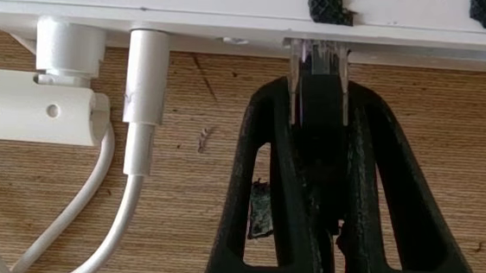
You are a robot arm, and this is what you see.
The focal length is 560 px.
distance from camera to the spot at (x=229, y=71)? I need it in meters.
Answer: 0.160 m
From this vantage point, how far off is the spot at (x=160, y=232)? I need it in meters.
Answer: 0.161 m
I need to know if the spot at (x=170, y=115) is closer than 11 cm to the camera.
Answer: no
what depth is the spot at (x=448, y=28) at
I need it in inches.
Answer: 4.6 in
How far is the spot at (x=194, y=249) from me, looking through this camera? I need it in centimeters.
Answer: 16.1 cm
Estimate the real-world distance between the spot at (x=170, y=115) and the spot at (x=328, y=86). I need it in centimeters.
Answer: 5.8 cm
